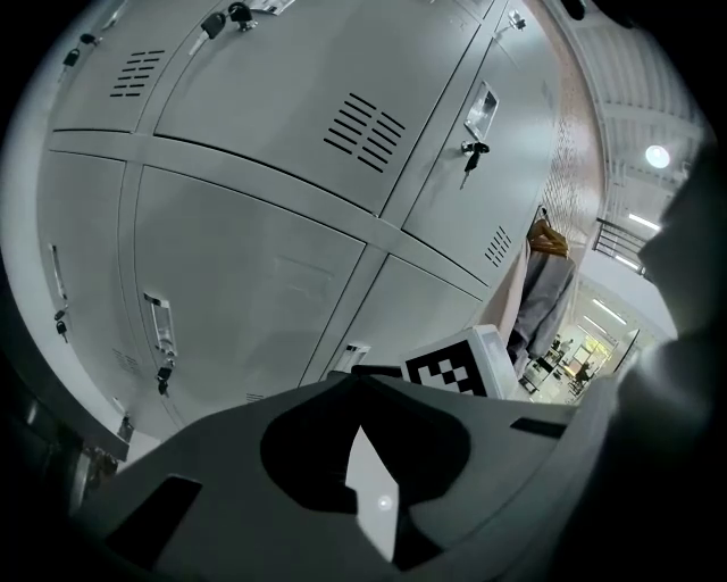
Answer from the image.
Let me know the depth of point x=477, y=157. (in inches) about 5.7 inches
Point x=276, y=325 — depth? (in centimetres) about 20.6 centimetres
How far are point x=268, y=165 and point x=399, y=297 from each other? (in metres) about 0.221 metres
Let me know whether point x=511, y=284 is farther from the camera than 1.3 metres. no
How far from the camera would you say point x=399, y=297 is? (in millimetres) about 243 millimetres
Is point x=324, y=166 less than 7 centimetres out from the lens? no
